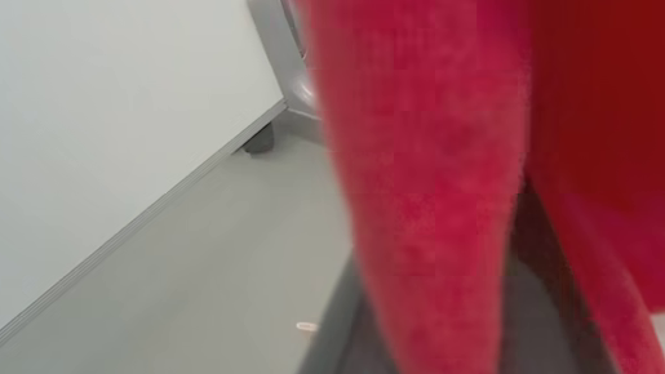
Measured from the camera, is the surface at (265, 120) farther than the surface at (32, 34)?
Yes.

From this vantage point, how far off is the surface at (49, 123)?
658 mm.

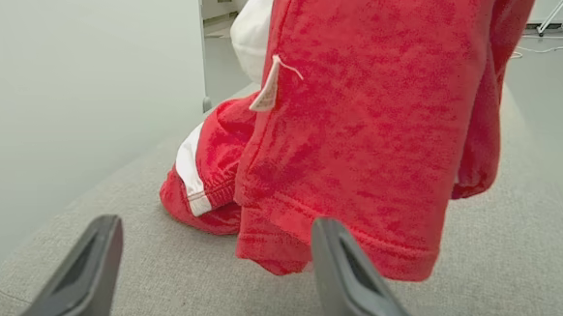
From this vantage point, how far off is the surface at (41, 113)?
764 mm.

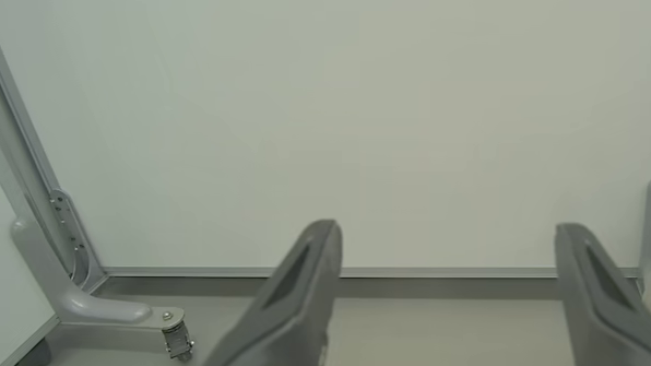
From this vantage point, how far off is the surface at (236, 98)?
813 mm.

